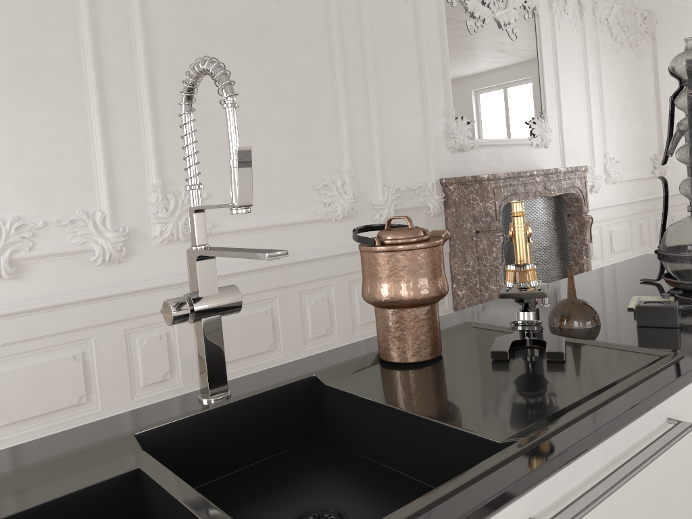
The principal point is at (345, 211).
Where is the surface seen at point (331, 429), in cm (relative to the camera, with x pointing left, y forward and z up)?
(3, 109, -40)

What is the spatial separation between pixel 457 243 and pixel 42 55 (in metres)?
3.25

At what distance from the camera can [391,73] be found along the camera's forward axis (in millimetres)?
4628

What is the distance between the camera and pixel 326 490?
0.92 metres

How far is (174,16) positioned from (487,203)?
8.58 feet

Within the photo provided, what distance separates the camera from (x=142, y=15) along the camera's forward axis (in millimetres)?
3372

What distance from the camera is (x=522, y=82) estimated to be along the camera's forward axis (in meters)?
5.72

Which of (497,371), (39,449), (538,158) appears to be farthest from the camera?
(538,158)

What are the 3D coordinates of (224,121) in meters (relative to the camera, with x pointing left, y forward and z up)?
(0.76, 3.71, 0.56)

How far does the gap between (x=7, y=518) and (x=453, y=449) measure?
58cm

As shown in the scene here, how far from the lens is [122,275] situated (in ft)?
10.8

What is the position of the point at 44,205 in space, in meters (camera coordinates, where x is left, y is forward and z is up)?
(1.54, 3.05, 0.03)

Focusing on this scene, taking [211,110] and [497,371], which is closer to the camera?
[497,371]

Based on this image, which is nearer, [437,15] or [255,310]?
[255,310]

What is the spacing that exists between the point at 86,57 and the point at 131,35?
298 mm

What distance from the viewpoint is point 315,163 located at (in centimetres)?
415

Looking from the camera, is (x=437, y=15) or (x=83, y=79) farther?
(x=437, y=15)

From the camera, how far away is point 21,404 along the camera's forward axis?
295 centimetres

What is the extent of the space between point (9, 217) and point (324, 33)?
7.73 feet

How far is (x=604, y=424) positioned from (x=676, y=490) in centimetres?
26

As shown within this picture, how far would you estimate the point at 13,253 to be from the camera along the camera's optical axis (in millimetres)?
2936

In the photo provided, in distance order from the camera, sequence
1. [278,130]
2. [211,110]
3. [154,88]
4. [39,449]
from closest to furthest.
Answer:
[39,449], [154,88], [211,110], [278,130]

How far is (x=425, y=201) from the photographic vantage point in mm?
4785
